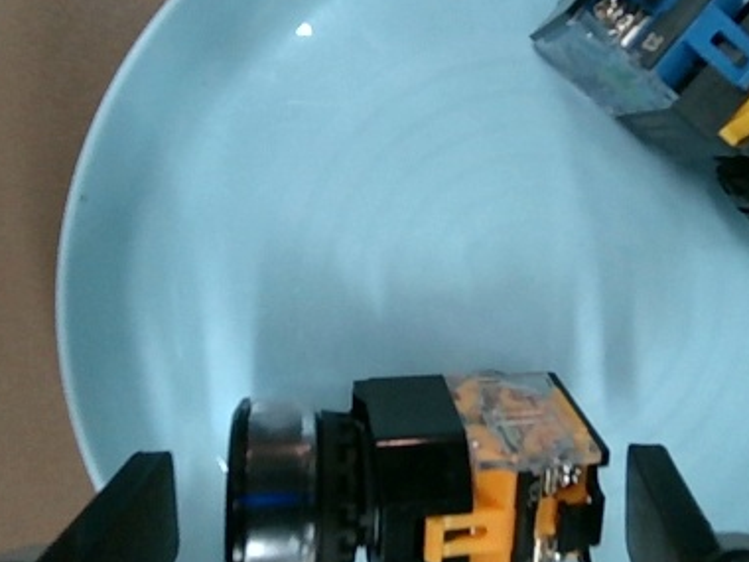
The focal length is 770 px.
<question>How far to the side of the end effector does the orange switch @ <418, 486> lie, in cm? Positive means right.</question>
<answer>0.4</answer>
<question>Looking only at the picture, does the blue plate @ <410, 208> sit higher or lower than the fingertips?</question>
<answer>higher</answer>
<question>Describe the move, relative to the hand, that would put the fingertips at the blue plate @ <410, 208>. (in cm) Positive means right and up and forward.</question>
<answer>[0.1, 5.5, 0.6]</answer>
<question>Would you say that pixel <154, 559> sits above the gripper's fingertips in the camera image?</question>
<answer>no</answer>
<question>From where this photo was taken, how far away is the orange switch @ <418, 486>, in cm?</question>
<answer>13.1</answer>
